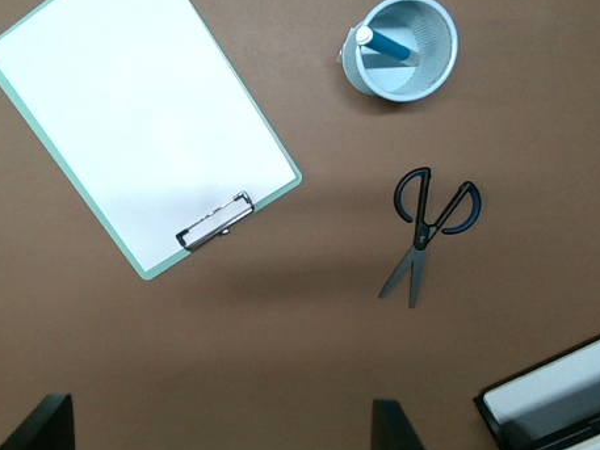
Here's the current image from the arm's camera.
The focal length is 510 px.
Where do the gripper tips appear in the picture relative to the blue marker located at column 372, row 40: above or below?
Below
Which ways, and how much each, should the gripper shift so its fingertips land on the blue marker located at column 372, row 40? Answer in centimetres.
Right: 11.2 cm, up: 19.0 cm and forward: 30.6 cm
